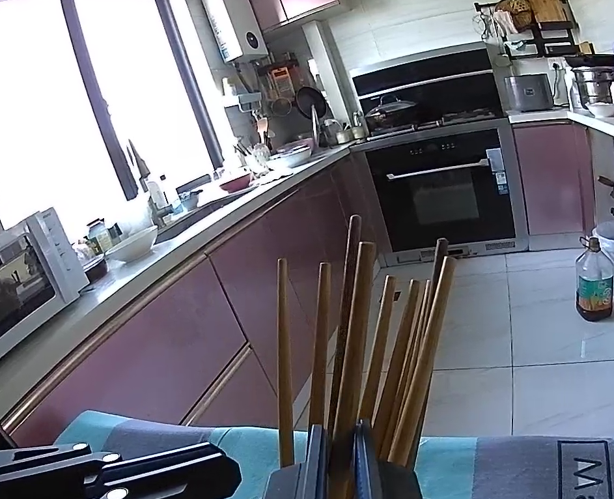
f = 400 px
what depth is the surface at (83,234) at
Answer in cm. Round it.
138 centimeters

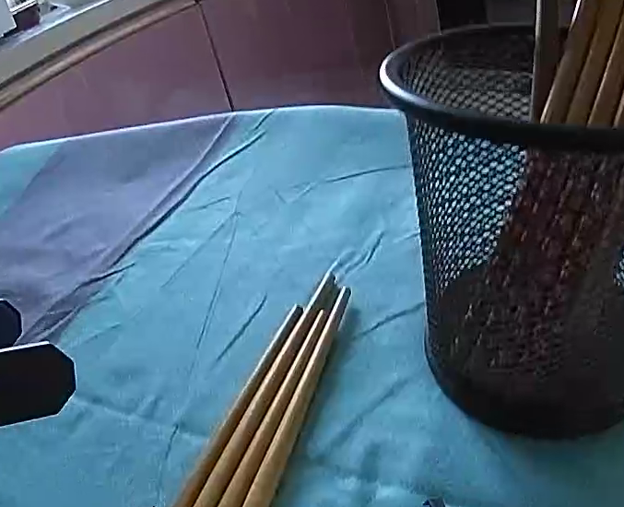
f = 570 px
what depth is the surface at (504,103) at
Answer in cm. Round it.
17 centimeters

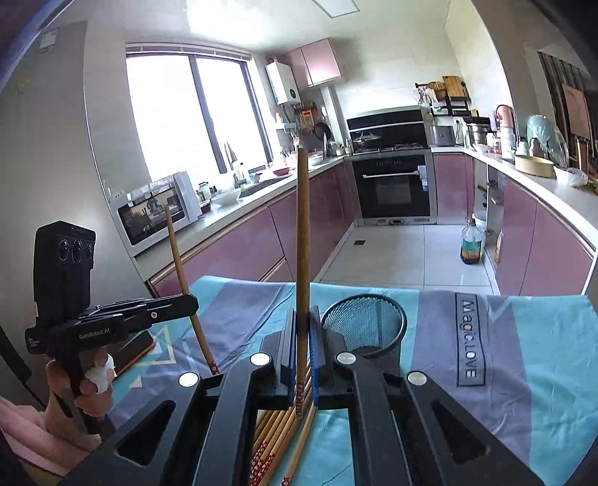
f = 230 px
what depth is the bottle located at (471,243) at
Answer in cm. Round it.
133 centimeters

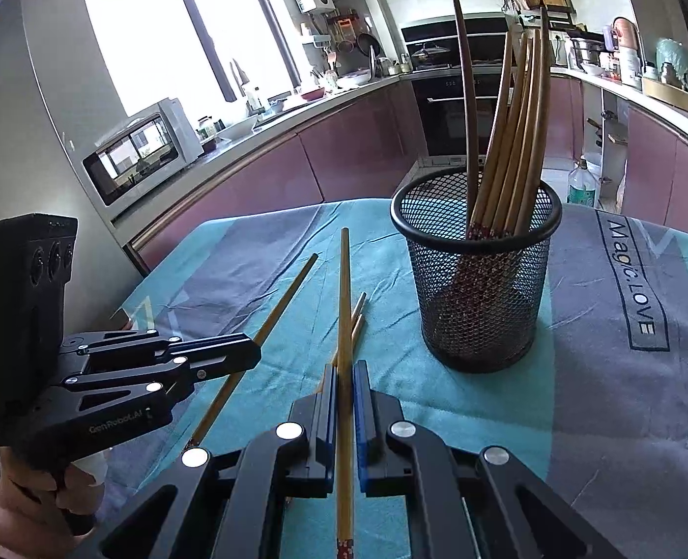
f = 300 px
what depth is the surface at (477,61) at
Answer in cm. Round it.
164 centimeters

